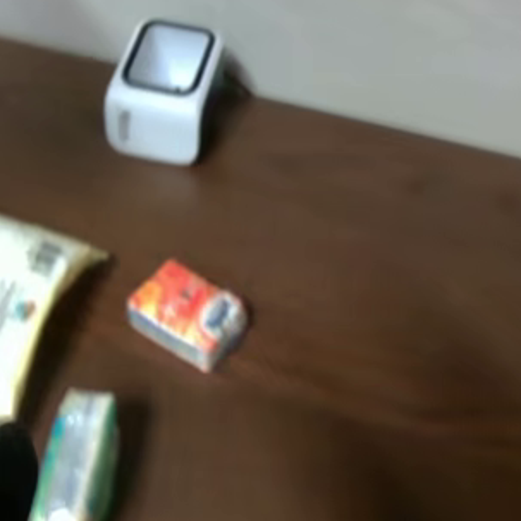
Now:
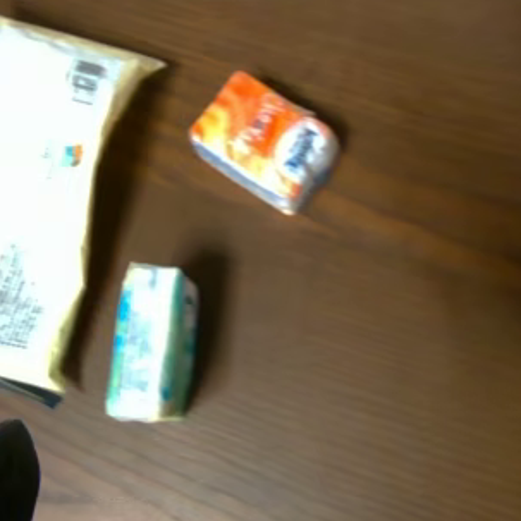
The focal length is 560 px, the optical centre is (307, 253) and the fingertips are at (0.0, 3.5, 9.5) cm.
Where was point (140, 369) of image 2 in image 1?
[68, 481]
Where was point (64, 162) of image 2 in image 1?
[15, 317]
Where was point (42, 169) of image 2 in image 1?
out of view
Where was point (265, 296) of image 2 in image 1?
[181, 439]
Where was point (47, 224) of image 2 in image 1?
out of view
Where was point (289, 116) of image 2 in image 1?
[210, 290]
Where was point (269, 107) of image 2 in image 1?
[194, 284]
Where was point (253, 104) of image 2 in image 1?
[182, 282]
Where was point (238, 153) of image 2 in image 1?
[167, 316]
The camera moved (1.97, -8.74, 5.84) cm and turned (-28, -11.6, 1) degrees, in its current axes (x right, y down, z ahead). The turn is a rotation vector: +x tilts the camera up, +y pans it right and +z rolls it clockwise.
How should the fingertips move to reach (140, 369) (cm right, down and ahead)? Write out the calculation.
In image 1: (68, 481)
Lens distortion: small
Without the rotation = (68, 481) rotated by (28, 11.6, -1) degrees = (207, 193)
Disparity in y = 193 - 369 = -176 px
Pixels from centre = 193 - 253 = -60 px
Depth = (focal length * move down - pixels from centre * move ahead) / disparity = (560 * (-8.74) - (-60) * 5.84) / (-176) = (-4894.4 - (-350.4)) / (-176) = -4544 / (-176) = 25.8 cm
Right of the camera = (x - centre x) * depth / focal length = (140 - 307) * 25.8 / 560 = -7.7 cm
Down from the camera = (y - centre y) * depth / focal length = (369 - 253) * 25.8 / 560 = 5.3 cm
Offset = (right, down, depth) - fingertips = (-7.7, 5.3, 25.8) - (0.0, 3.5, 9.5) = (-7.7, 1.8, 16.3) cm
Would closing now pinch that exact spot? no
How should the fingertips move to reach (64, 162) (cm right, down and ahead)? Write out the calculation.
In image 1: (15, 317)
Lens distortion: small
Without the rotation = (15, 317) rotated by (28, 11.6, -1) degrees = (134, 42)
Disparity in y = 42 - 162 = -120 px
Pixels from centre = 42 - 253 = -211 px
Depth = (focal length * move down - pixels from centre * move ahead) / disparity = (560 * (-8.74) - (-211) * 5.84) / (-120) = (-4894.4 - (-1232.24)) / (-120) = -3662.16 / (-120) = 30.5 cm
Right of the camera = (x - centre x) * depth / focal length = (64 - 307) * 30.5 / 560 = -13.2 cm
Down from the camera = (y - centre y) * depth / focal length = (162 - 253) * 30.5 / 560 = -5.0 cm
Offset = (right, down, depth) - fingertips = (-13.2, -5.0, 30.5) - (0.0, 3.5, 9.5) = (-13.2, -8.5, 21.0) cm
Would closing now pinch that exact spot? no
